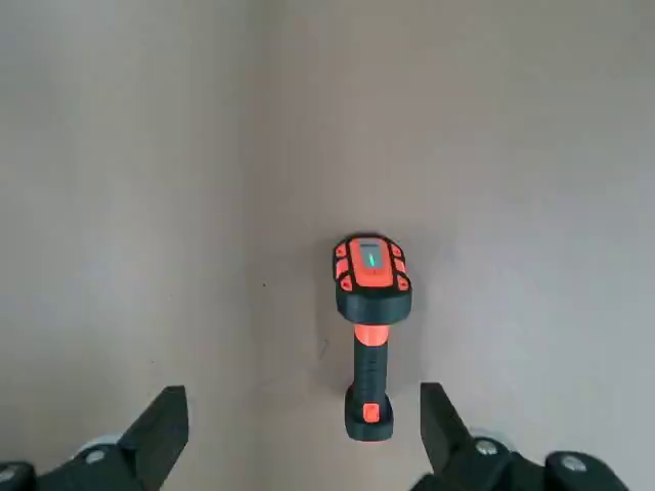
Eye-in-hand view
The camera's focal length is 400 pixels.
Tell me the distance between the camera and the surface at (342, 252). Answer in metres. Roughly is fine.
0.39 metres
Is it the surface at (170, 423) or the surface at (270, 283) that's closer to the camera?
the surface at (170, 423)
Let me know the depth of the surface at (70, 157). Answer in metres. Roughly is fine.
0.40 metres
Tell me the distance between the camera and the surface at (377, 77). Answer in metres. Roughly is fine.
0.39 metres
